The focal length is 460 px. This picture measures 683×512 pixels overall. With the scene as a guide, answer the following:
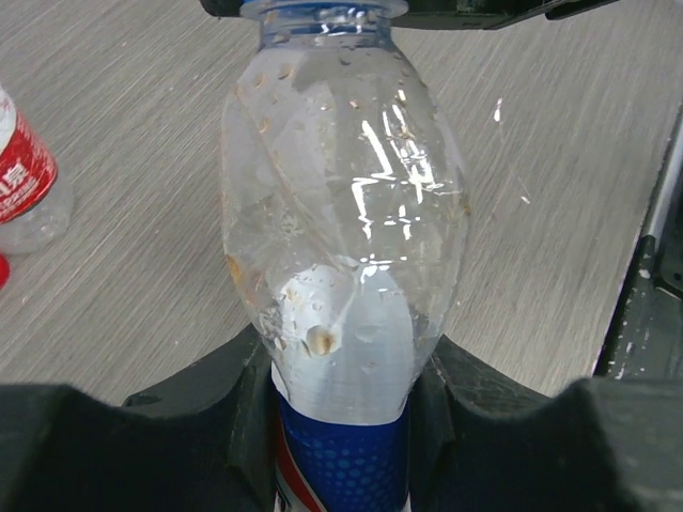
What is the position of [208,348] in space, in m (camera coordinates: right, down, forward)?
(-0.083, 0.058, 0.290)

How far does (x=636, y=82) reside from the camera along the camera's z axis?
445 millimetres

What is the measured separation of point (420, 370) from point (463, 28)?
3.63 inches

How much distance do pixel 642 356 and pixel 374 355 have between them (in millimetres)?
334

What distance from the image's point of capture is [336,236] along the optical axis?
7.9 centimetres

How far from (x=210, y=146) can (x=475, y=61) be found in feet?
0.831

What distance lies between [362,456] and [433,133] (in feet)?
0.212

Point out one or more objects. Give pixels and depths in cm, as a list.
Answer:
- held bottle (341, 213): 7.9 cm

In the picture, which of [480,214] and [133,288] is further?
[480,214]

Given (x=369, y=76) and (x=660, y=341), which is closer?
(x=369, y=76)

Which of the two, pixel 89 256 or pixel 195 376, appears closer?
pixel 195 376

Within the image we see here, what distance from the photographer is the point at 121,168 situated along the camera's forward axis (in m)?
0.328

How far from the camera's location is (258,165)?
0.084m

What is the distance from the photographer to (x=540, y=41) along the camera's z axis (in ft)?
1.463

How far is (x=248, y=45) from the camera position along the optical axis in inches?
15.29

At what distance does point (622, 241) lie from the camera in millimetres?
368

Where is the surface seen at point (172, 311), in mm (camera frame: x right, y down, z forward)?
(-107, 35, 296)

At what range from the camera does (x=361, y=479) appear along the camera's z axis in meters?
0.095
